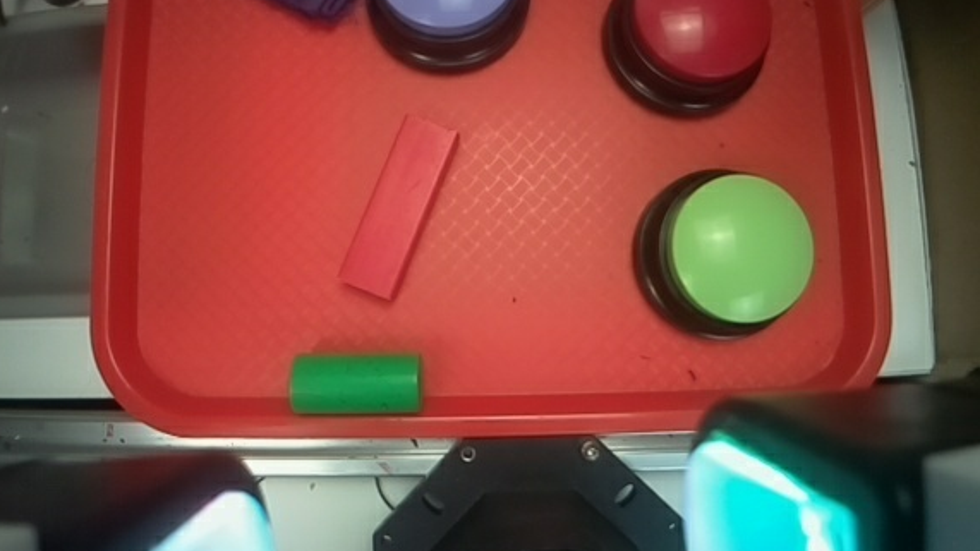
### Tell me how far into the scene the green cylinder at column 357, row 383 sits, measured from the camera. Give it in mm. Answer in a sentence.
The distance from the camera to the green cylinder at column 357, row 383 is 258 mm.

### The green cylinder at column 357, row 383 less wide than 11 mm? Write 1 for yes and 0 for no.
0

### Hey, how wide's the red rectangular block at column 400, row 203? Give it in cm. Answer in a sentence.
To grasp the red rectangular block at column 400, row 203, the gripper must open about 2.9 cm.

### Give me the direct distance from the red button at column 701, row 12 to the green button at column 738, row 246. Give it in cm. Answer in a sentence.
The distance from the red button at column 701, row 12 to the green button at column 738, row 246 is 11.3 cm.

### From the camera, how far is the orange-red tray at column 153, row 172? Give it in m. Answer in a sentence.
From the viewpoint of this photo, the orange-red tray at column 153, row 172 is 0.287 m away.

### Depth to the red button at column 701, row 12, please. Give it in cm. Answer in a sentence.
The distance between the lens and the red button at column 701, row 12 is 26.4 cm.

